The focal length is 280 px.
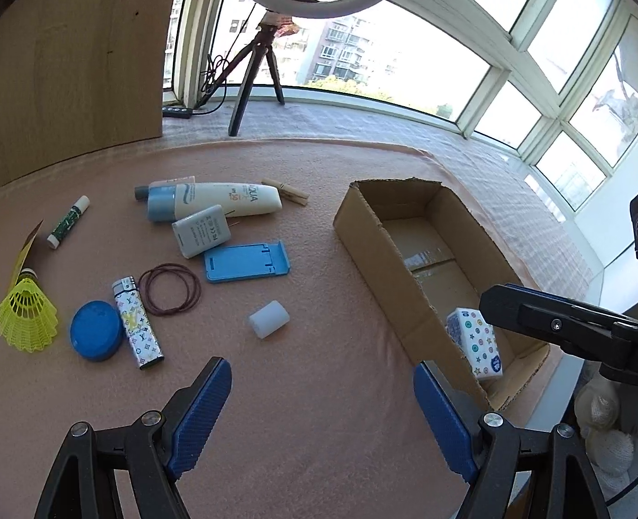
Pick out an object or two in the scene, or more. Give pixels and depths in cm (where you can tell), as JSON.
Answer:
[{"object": "sunscreen tube", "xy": [226, 200], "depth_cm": 27.0}, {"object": "white cap", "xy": [269, 318], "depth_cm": 22.1}, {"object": "patterned lighter", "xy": [138, 324], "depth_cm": 18.3}, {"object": "green-and-white stick", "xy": [68, 222]}, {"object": "grey charger", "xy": [202, 237], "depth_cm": 23.7}, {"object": "wooden clothespin", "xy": [286, 191], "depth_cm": 32.6}]

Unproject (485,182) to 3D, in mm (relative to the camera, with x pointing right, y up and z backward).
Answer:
(443, 216, -637)

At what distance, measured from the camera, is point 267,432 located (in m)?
0.174

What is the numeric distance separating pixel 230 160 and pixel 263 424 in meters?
0.323

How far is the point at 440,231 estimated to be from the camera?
37.1cm

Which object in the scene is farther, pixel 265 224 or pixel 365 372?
pixel 265 224

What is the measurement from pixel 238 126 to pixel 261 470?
444 mm

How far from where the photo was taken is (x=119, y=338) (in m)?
0.171

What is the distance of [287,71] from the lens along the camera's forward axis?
526mm

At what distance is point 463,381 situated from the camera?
186mm

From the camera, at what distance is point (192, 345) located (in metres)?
0.198

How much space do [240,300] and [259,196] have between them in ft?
0.383

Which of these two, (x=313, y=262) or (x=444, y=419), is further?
(x=313, y=262)

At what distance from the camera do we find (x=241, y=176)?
33.7cm

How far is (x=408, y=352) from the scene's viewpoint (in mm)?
245

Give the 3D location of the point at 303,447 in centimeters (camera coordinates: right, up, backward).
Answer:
(-1.2, -13.8, -17.4)

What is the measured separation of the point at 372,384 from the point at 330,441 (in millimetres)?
64

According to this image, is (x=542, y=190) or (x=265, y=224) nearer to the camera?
(x=265, y=224)
